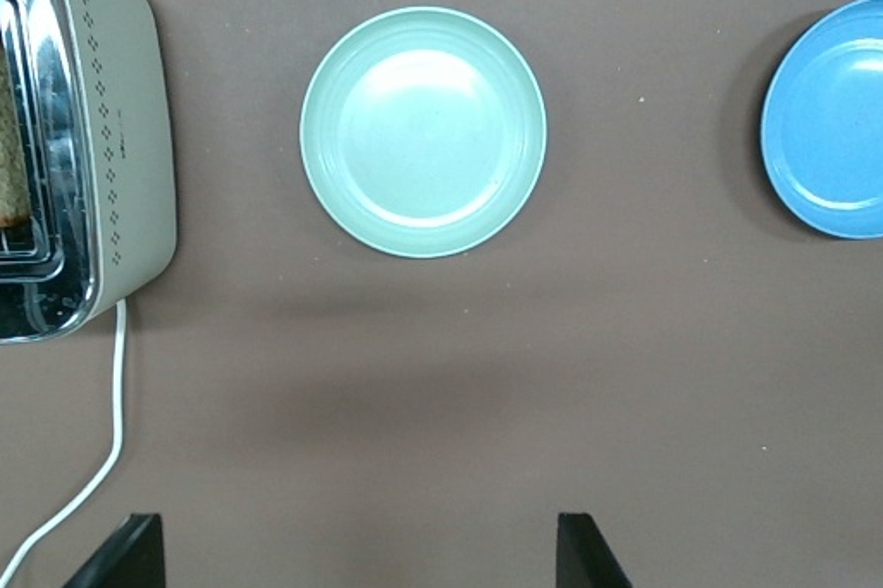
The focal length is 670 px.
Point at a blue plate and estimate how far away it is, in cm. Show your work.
Pixel: (856, 112)
Edges: (855, 2), (855, 238)
Size in the image = 238 − 2 = 236 px
Real size ≈ 19.5 cm
Depth = focal length × real size ÷ size in the image = 670 × 19.5 ÷ 236 = 55.4 cm
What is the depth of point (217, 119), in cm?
55.4
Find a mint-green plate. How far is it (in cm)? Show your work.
Pixel: (424, 109)
Edges: (423, 7), (423, 257)
Size in the image = 257 − 7 = 250 px
Real size ≈ 20.0 cm
Depth = focal length × real size ÷ size in the image = 670 × 20.0 ÷ 250 = 53.6 cm
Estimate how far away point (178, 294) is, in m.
0.585
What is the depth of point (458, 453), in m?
0.628
